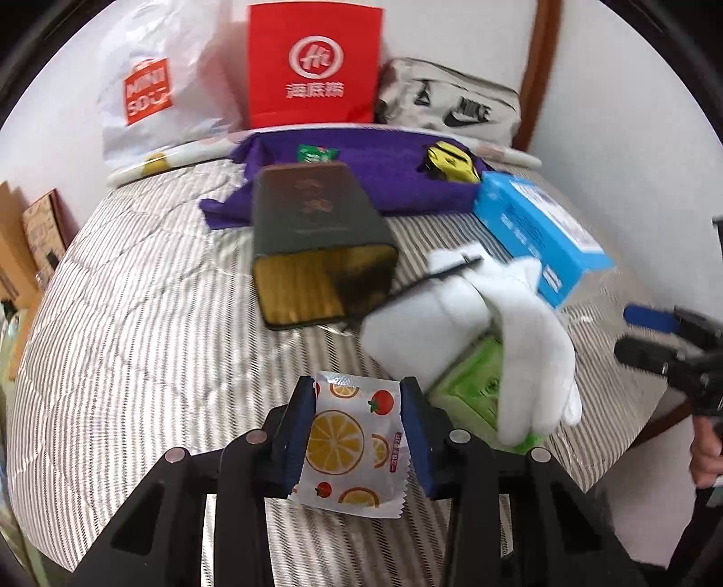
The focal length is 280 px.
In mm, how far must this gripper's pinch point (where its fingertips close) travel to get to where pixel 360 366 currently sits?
35

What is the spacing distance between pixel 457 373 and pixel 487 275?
0.193ft

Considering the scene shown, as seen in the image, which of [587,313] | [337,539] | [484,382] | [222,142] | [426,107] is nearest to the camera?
[337,539]

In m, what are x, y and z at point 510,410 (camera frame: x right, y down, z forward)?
(0.075, 0.047, 0.115)

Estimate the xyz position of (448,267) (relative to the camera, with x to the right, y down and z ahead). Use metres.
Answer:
(0.053, -0.027, 0.155)

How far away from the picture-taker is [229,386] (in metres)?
0.147

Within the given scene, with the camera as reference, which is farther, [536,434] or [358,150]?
[358,150]

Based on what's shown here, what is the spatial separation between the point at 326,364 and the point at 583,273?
212 millimetres

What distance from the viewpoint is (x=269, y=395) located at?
148 mm

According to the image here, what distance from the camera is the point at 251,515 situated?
0.047 m

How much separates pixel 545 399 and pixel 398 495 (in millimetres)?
84

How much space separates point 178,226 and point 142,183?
0.196 metres

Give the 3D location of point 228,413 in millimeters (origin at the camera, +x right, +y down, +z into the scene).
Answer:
(-72, 56, 137)

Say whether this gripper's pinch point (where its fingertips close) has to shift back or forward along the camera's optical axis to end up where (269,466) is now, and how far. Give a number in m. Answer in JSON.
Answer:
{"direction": "back", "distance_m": 0.063}

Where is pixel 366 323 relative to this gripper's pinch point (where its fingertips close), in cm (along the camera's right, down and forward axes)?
(0.6, -3.0, 2.3)

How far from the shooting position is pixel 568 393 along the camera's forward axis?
0.345ft

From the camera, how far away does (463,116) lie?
41.7cm

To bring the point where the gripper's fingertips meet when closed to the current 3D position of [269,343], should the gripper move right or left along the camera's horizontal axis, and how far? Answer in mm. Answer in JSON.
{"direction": "left", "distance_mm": 55}

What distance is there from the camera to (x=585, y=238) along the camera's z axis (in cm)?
19.8

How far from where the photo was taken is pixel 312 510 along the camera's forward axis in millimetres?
111

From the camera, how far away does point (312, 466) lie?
108 mm

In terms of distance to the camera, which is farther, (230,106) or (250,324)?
(230,106)

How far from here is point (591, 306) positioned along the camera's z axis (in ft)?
0.746

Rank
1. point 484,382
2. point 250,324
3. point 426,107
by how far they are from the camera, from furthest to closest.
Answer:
point 426,107
point 250,324
point 484,382

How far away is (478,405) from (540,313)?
2.33 inches

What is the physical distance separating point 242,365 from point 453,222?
0.830 feet

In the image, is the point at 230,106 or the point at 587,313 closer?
the point at 587,313
